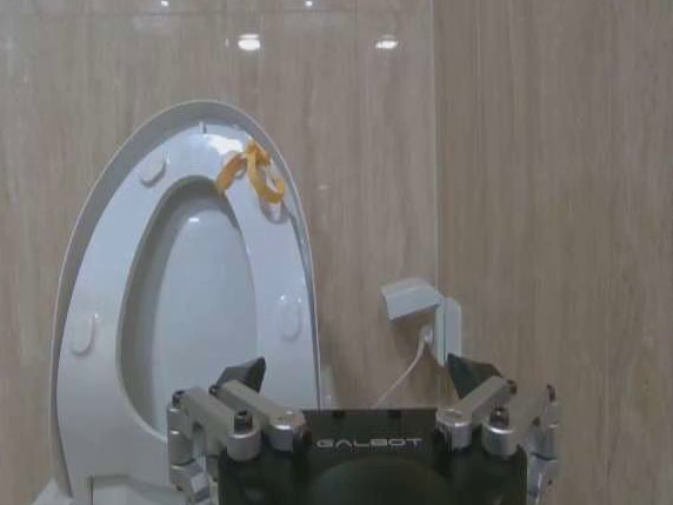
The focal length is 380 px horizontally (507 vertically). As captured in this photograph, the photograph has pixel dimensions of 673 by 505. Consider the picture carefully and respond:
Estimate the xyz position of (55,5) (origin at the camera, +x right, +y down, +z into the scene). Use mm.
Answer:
(-636, -421, 866)

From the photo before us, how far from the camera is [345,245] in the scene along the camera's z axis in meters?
0.912

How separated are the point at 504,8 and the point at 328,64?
0.419 m

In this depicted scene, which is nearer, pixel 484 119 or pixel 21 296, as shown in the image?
pixel 484 119

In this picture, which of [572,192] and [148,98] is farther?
[148,98]

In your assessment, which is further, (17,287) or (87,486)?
(17,287)

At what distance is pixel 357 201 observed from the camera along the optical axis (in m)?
0.907

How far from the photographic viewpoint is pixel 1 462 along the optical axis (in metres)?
0.889

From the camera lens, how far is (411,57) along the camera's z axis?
0.895 meters

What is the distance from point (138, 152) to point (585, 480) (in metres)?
0.707

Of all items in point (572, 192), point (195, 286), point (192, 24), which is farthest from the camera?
point (192, 24)

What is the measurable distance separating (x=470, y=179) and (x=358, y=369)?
0.425m

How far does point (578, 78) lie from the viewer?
41.4 centimetres

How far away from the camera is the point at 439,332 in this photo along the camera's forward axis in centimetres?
77.5

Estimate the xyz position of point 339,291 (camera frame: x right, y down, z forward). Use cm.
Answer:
(0.8, 6.9, 91.7)

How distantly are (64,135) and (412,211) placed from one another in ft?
2.685

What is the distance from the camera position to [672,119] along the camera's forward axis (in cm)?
30.5

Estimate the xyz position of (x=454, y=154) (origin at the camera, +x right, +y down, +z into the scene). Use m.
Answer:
(0.247, -0.153, 0.787)

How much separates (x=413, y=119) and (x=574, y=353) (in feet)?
1.905

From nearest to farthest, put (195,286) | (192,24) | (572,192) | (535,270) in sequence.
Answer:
(572,192), (535,270), (195,286), (192,24)

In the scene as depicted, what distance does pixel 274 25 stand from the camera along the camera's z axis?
34.59 inches

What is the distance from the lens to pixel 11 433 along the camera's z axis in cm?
89.1

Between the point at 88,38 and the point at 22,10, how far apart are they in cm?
15.2
